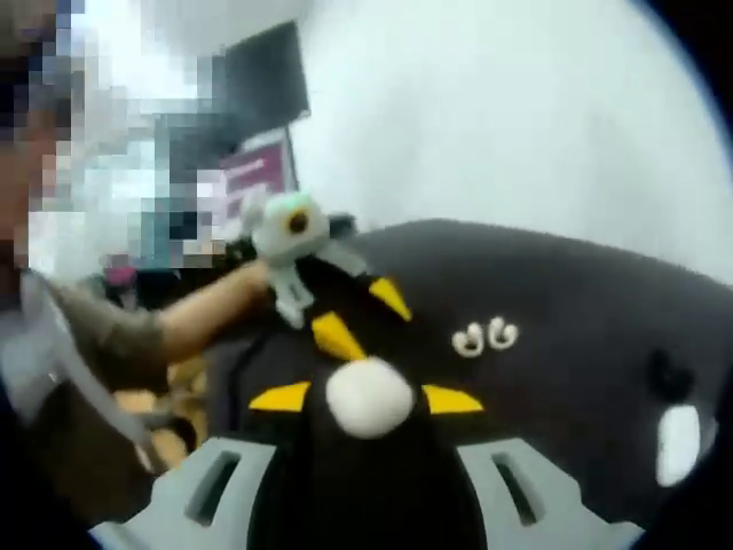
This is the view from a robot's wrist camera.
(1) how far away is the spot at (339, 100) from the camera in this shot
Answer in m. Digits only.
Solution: 1.03
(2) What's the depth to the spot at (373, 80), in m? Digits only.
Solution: 0.77
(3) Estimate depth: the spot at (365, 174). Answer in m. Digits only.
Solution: 1.10
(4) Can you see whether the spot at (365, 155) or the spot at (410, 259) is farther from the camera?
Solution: spot at (365, 155)
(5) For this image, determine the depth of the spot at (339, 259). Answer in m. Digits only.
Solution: 0.25
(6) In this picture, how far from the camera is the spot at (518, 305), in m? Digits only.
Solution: 0.23
